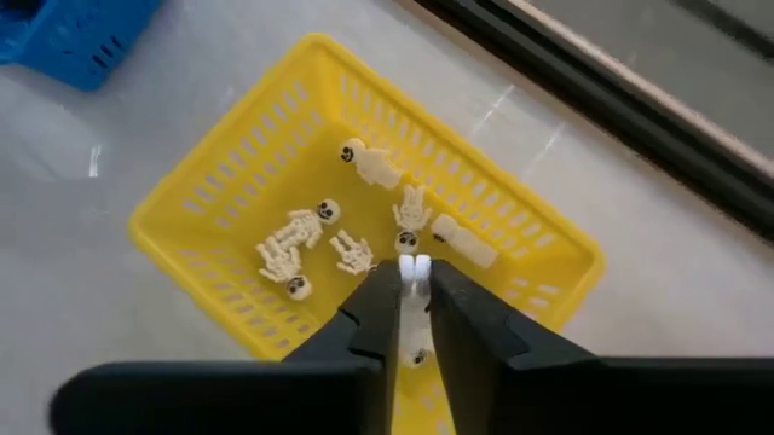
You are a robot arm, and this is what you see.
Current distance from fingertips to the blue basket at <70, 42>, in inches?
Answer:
8.2 inches, roughly.
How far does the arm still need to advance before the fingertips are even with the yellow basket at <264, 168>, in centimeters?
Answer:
9.1 centimeters or so.
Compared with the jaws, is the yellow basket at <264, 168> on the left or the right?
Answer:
Left, as far as I can tell.
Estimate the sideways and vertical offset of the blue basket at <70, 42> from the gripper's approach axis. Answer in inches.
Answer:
It's 6.4 inches left and 2.7 inches up.
